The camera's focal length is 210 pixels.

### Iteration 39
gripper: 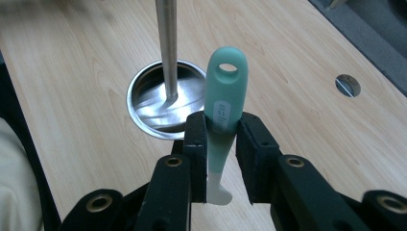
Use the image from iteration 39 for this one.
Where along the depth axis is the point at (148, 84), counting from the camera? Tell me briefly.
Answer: 35.4 centimetres.
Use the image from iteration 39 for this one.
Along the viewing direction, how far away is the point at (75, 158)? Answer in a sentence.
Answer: That's 29.7 centimetres.

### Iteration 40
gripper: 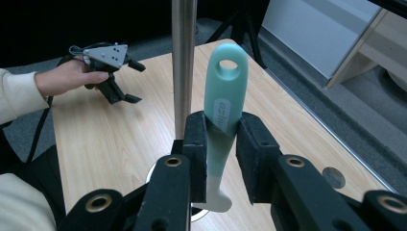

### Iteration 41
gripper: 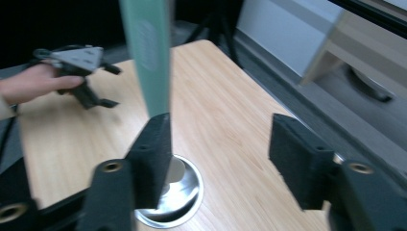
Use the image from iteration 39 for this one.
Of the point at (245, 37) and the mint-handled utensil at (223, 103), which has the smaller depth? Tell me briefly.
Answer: Should be the mint-handled utensil at (223, 103).

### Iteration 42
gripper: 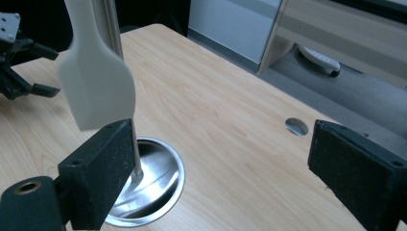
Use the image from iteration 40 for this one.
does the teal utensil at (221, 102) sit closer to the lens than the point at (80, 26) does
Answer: Yes.
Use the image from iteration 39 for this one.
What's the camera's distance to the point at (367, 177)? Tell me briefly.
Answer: Close to 32.7 centimetres.
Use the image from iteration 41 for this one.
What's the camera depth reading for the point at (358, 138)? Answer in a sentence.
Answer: The camera is 128.7 centimetres from the point at (358, 138).
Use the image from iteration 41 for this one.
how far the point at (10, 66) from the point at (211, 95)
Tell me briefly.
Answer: approx 153.5 centimetres
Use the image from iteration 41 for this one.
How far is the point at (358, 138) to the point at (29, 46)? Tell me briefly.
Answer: Around 218.4 centimetres, point to point.
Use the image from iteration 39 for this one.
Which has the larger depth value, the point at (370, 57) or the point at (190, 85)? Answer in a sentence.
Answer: That would be the point at (370, 57).
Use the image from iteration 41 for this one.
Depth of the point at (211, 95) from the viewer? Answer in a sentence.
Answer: It's roughly 58.5 centimetres from the lens.
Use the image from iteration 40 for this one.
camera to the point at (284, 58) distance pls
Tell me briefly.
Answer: 168.6 centimetres or so.
